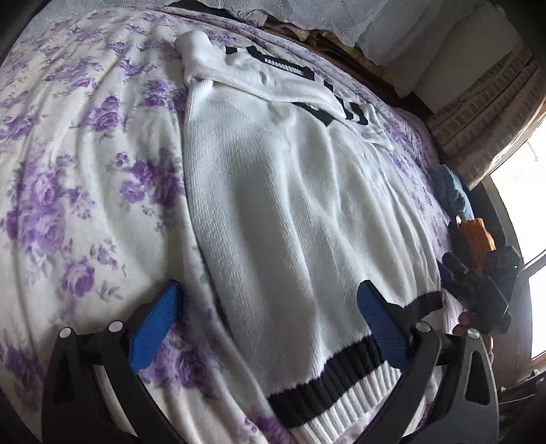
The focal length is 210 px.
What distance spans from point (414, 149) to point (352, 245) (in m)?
0.55

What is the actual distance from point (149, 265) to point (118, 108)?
133 millimetres

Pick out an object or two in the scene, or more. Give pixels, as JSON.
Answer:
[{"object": "floral bedspread", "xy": [85, 164]}]

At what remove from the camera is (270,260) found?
116 millimetres

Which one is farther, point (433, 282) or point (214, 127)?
point (433, 282)

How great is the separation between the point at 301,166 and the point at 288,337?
0.13m

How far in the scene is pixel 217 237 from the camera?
0.12m

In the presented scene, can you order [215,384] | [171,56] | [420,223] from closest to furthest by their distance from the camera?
[215,384]
[171,56]
[420,223]

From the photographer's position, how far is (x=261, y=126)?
175mm

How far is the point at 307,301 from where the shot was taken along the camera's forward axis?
0.365ft

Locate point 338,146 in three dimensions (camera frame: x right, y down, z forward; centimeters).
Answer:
(7.7, -9.0, 22.0)

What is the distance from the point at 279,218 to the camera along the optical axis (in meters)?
0.13

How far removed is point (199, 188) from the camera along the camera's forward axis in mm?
123

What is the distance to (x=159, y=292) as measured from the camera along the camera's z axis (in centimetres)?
8.9

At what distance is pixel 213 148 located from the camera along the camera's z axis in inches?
5.45

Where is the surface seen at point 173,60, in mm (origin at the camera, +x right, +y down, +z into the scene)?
(-120, -203, 181)

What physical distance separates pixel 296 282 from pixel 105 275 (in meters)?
0.10

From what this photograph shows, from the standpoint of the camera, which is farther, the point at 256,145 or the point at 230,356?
the point at 256,145
